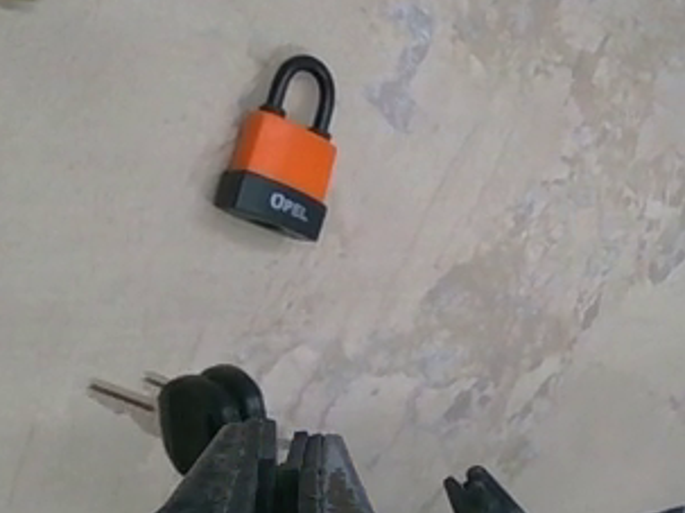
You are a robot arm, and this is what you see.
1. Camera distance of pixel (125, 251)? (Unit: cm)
37.4 cm
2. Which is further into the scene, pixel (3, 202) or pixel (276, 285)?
pixel (276, 285)
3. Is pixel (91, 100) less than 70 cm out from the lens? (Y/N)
Y
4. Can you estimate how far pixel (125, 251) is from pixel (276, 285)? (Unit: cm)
7.6 cm
